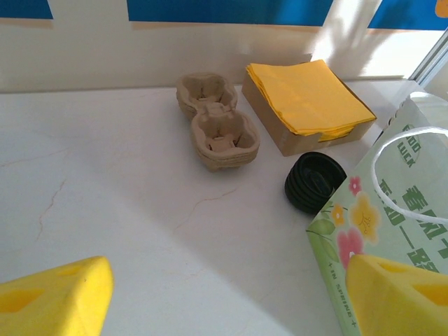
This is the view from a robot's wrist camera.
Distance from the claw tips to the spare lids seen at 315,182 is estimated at 0.371m.
